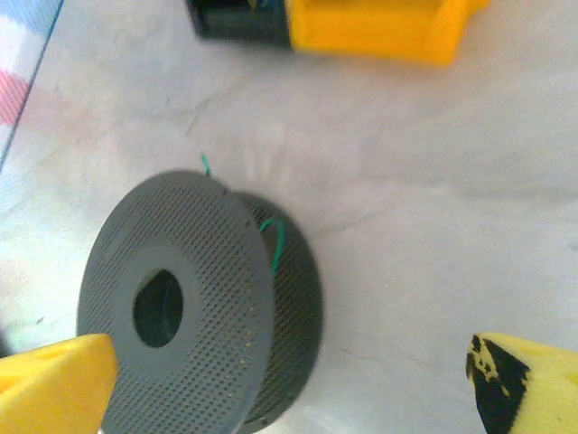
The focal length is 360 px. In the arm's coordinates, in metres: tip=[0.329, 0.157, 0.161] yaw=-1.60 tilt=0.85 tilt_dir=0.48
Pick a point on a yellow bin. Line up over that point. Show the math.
Yellow bin: pixel (420, 31)
Spot straight below the gripper: (408, 327)
Offset right in the image ≈ 0.033 m
Offset up in the image ≈ 0.171 m
Image right, in the arm's axes = (cos(yaw), sin(yaw)) = (cos(-1.60), sin(-1.60)) = (-0.029, -1.000)
Image up, in the arm's axes = (-sin(yaw), cos(yaw)) = (1.000, -0.029)
Move = offset right × image right + offset up × image up = 0.033 × (-0.029, -1.000) + 0.171 × (1.000, -0.029) = (0.170, -0.038) m
Target = tip + move = (0.329, 0.157) + (0.170, -0.038) = (0.499, 0.119) m
Length of the move = √(0.170² + (-0.038)²) = 0.174 m
Lined up before the move (within 0.02 m)? 0.174 ≥ 0.02, so no
